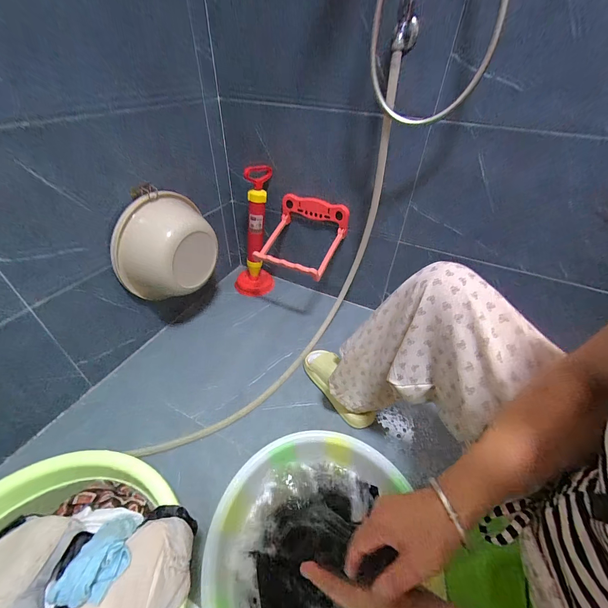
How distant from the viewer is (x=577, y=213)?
634mm

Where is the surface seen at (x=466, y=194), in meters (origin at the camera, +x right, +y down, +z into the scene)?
(0.406, -0.273, 0.713)

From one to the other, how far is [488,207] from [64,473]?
1.028 metres

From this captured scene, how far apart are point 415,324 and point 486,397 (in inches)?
5.24

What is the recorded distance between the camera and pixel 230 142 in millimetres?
927

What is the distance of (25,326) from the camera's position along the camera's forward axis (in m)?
0.594

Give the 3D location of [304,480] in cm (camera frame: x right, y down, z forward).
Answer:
(0.0, 35.6, 57.6)

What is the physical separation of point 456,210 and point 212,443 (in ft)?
2.738

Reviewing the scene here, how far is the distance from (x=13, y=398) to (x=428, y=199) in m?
1.083

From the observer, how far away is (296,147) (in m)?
0.892

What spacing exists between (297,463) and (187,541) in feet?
0.794

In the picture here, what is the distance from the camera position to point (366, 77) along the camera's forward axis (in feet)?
2.683

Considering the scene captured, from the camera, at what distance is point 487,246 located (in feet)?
2.431

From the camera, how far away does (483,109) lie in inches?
23.64

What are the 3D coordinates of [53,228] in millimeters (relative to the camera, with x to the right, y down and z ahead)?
(-507, -153, 577)

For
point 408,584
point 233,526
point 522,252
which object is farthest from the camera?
point 522,252

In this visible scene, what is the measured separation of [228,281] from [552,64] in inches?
39.96

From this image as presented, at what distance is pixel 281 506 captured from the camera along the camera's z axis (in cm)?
55.6

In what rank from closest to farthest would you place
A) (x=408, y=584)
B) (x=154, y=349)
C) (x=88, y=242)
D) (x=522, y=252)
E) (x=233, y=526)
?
1. (x=408, y=584)
2. (x=233, y=526)
3. (x=88, y=242)
4. (x=522, y=252)
5. (x=154, y=349)

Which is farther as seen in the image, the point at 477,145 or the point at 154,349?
the point at 154,349

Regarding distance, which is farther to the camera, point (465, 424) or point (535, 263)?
point (535, 263)

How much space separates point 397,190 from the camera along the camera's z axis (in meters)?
0.785

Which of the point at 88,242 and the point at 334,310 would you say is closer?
the point at 88,242
